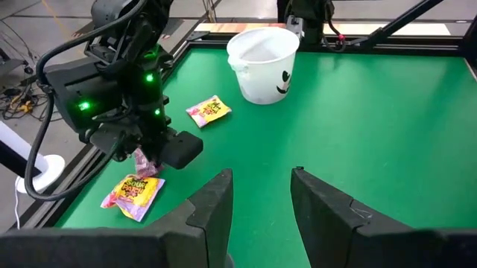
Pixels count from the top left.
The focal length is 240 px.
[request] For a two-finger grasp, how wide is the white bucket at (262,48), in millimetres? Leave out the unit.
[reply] 128
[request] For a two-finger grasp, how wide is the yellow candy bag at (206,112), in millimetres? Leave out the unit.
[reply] 77
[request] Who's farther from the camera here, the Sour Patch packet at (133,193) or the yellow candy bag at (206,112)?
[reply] yellow candy bag
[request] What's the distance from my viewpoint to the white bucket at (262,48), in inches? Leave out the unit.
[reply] 21.8
